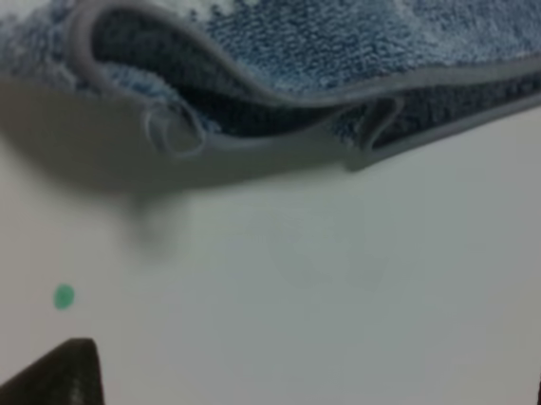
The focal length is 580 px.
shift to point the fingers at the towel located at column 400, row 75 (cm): right: 2.9, up: 4.8
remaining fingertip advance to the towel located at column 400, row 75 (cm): 8.8
